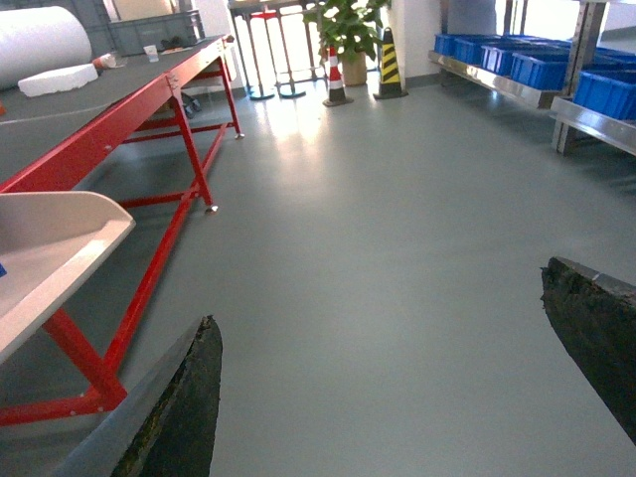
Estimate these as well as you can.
What is the depth value of point <598, 378>?
1. 9 cm
2. 41 cm
3. 4 cm
4. 19 cm
Answer:
1
depth from camera for point <595, 338>
1. 25 cm
2. 5 cm
3. 14 cm
4. 8 cm
Answer:
4
How distant is point <595, 338> from point <538, 71>?
1. 100 cm
2. 167 cm
3. 278 cm
Answer:
3
What's the camera's distance to point <44, 227>?
1. 14 cm
2. 3 cm
3. 29 cm
4. 6 cm
Answer:
3
Is point <89, 366> more than 50 cm from where the picture was taken?
1. Yes
2. No
Answer:
1
